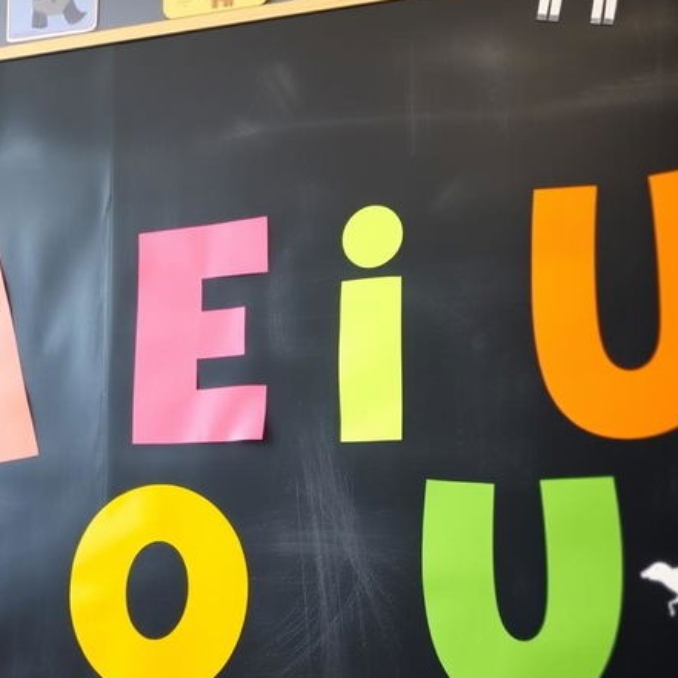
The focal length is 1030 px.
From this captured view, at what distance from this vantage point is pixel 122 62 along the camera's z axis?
1.88 metres

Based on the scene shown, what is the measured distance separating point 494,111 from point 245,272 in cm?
49

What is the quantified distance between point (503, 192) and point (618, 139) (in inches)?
7.4

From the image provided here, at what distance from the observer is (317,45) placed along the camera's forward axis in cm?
176

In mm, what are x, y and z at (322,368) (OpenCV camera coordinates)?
(-28, 48, 1689)

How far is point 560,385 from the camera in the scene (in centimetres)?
156

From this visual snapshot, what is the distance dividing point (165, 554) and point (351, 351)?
18.7 inches

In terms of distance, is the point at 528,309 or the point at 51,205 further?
the point at 51,205

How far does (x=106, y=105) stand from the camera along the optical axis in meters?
1.88

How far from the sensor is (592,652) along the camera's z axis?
4.88 feet

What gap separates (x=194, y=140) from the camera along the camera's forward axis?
1814 millimetres

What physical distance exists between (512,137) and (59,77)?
86cm

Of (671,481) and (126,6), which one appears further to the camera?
(126,6)

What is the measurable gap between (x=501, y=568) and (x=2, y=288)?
1.05 m

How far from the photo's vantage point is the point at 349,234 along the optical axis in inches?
66.9

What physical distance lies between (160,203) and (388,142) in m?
0.42

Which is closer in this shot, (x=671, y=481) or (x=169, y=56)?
(x=671, y=481)

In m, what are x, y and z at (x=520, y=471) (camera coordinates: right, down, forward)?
(0.28, 0.20, 1.56)

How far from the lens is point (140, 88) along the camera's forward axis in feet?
6.11

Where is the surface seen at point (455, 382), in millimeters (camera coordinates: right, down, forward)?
(183, 68, 1615)

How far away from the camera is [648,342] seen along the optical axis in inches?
60.0
